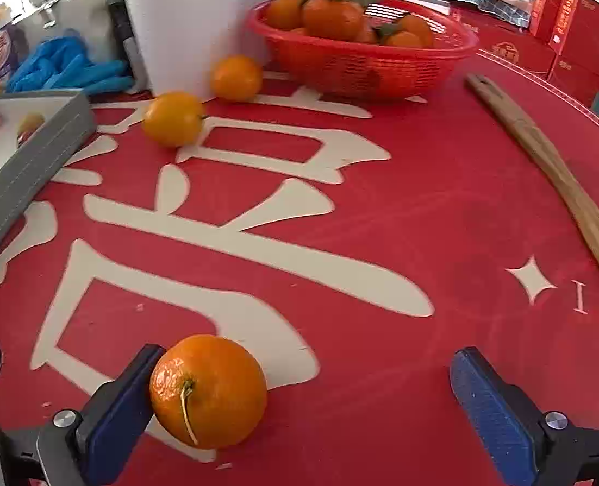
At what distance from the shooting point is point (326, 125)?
19.2 centimetres

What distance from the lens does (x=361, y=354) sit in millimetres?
113

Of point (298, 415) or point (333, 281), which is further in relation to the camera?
point (333, 281)

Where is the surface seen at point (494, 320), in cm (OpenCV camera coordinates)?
(7.9, 3.1, 11.8)

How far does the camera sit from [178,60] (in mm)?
188

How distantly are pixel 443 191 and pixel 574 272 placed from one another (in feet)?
0.275

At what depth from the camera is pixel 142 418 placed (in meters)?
0.083

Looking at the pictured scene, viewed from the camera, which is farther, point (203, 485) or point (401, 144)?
point (401, 144)

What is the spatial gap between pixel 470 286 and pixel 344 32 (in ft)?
0.547

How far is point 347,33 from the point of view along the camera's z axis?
7.16 inches

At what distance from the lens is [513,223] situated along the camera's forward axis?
5.80 inches

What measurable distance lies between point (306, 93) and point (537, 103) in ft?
0.696

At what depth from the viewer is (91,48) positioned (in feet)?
0.724

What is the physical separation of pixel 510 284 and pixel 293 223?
102 mm

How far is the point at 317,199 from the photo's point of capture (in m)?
0.156

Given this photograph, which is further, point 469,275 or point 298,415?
point 469,275

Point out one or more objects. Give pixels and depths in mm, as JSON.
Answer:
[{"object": "orange", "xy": [208, 392], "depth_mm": 81}]

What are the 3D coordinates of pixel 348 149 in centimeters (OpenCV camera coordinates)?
(2.7, -5.1, 17.8)
